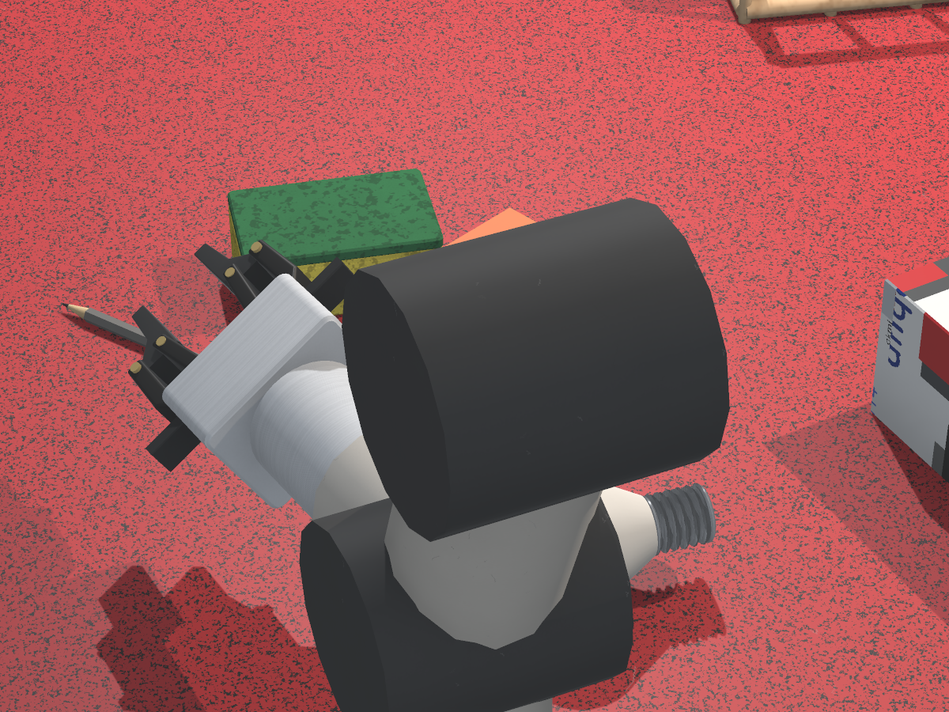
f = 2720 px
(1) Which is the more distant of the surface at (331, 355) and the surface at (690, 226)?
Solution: surface at (690, 226)
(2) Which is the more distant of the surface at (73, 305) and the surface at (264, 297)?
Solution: surface at (73, 305)
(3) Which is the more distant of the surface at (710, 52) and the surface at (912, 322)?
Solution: surface at (710, 52)
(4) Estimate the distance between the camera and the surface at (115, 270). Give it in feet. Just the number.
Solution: 4.3
